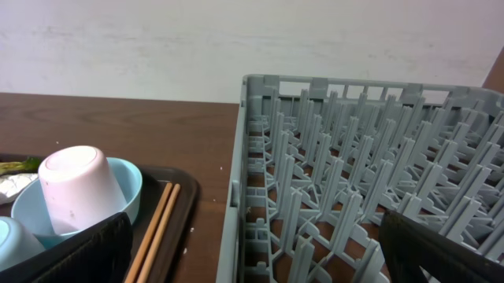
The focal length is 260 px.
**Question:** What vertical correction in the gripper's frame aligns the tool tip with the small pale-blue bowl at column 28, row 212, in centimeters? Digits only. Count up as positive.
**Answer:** -10.0

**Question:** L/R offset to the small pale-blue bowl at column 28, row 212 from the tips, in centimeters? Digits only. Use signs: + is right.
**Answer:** -22.2

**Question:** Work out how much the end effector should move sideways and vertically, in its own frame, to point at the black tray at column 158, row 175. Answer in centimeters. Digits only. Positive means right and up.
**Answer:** (-13.3, -12.8)

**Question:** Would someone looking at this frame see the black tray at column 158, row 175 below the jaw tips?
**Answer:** no

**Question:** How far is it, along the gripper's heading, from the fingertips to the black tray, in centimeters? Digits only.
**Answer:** 24.0

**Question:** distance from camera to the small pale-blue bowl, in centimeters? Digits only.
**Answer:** 25.4

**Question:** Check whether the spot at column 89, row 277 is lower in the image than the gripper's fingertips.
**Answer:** yes

